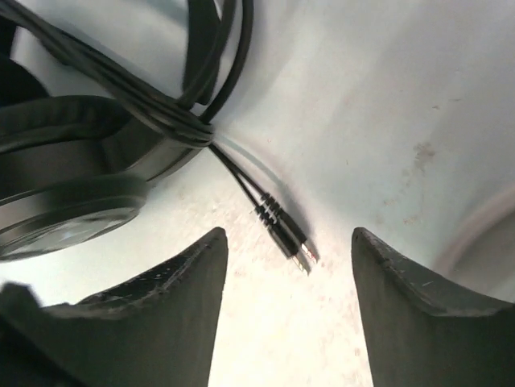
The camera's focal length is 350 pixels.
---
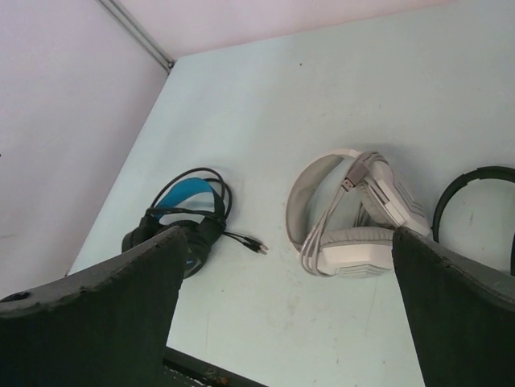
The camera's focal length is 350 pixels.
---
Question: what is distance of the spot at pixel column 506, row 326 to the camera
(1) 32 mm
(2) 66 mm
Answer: 2

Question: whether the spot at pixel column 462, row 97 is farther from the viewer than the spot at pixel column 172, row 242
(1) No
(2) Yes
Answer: 2

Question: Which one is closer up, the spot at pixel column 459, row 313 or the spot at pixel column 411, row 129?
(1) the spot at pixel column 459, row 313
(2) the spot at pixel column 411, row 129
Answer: 1

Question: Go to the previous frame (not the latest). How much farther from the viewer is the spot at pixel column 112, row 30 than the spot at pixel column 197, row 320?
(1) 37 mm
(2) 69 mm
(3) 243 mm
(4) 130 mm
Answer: 4

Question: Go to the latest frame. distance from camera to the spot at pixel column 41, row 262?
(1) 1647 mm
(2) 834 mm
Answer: 2

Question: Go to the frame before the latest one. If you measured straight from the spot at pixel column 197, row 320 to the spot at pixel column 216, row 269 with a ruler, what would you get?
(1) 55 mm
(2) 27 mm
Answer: 2

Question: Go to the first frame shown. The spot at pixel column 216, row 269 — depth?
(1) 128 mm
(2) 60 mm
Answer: 1

